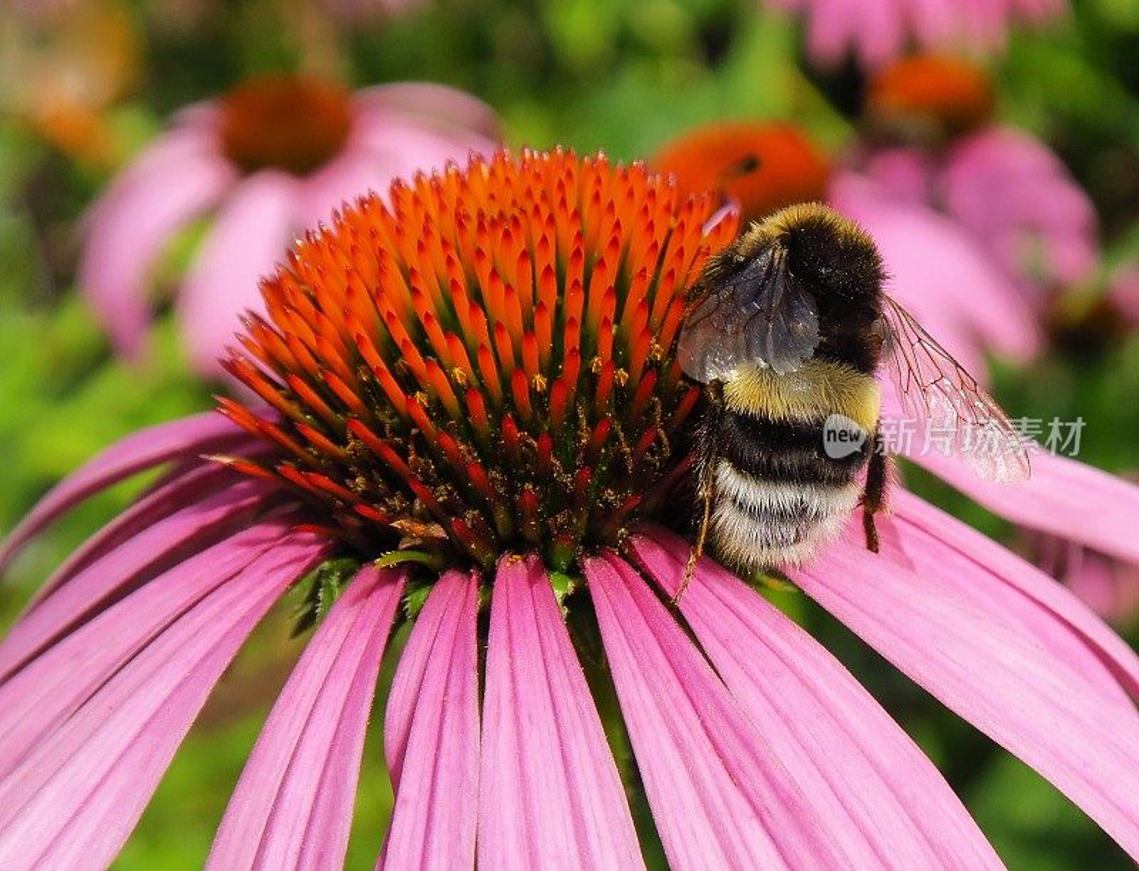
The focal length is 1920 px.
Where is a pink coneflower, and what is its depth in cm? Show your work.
Location: (258, 189)
Edge pixels: (84, 289), (443, 87)
Apparent size = √((443 − 84)² + (289 − 87)²) = 412 px
Actual size ≈ 5.0 cm
Distance = focal length × actual size ÷ apparent size = 1920 × 5.0 ÷ 412 = 23.3 cm
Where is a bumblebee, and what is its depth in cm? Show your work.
Location: (813, 392)
Edge pixels: (810, 204), (810, 557)
Apparent size = 557 − 204 = 353 px
Actual size ≈ 2.1 cm
Distance = focal length × actual size ÷ apparent size = 1920 × 2.1 ÷ 353 = 11.4 cm
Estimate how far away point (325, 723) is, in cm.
10.4
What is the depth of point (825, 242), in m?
0.116
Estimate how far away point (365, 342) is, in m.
0.118
